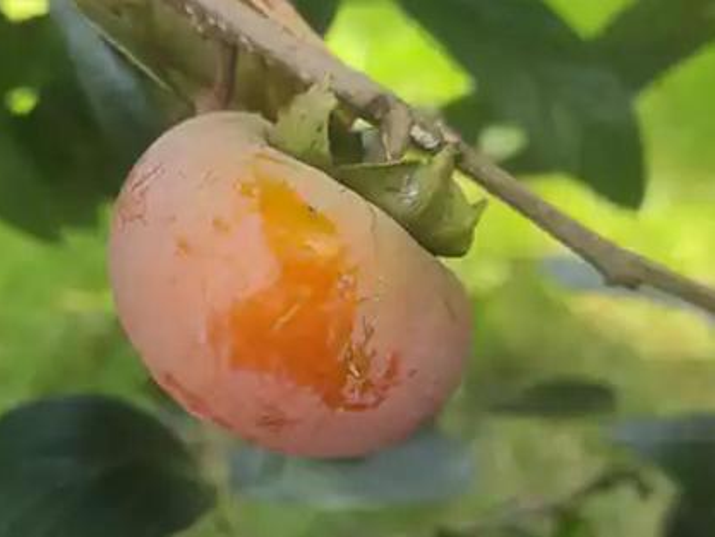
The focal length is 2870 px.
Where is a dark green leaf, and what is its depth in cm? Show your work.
Position in the image: (359, 477)
Edge pixels: (232, 481), (472, 470)
Size in the image = sqrt((472 - 232)**2 + (481 - 470)**2) = 240 px
Actual size ~ 6.2 cm
Distance = focal length * actual size / size in the image = 2870 * 6.2 / 240 = 74.1 cm
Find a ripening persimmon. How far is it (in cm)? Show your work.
Position in the image: (282, 294)
Edge pixels: (131, 177), (432, 414)
Size in the image = sqrt((432 - 131)**2 + (414 - 177)**2) = 383 px
Actual size ~ 6.3 cm
Distance = focal length * actual size / size in the image = 2870 * 6.3 / 383 = 47.2 cm
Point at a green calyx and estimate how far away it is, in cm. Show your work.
Position in the image: (379, 174)
Edge pixels: (285, 108), (474, 232)
Size in the image = sqrt((474 - 285)**2 + (232 - 108)**2) = 226 px
Actual size ~ 3.8 cm
Distance = focal length * actual size / size in the image = 2870 * 3.8 / 226 = 48.3 cm
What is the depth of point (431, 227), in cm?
49.3
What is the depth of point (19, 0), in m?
0.86
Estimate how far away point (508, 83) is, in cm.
68.5
